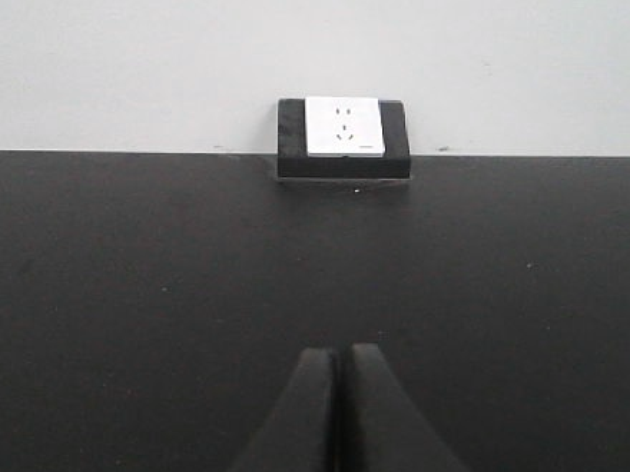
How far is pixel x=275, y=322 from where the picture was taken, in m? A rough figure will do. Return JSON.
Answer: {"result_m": 0.50}
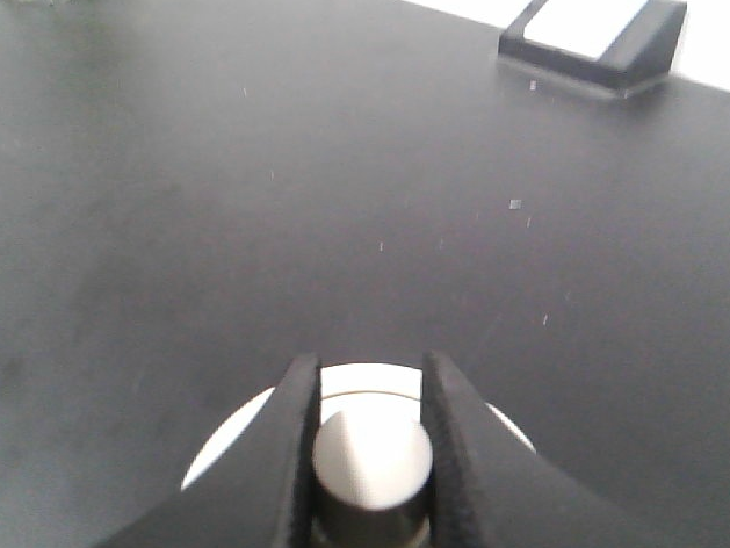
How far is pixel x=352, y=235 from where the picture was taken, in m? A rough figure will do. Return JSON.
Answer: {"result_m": 0.36}
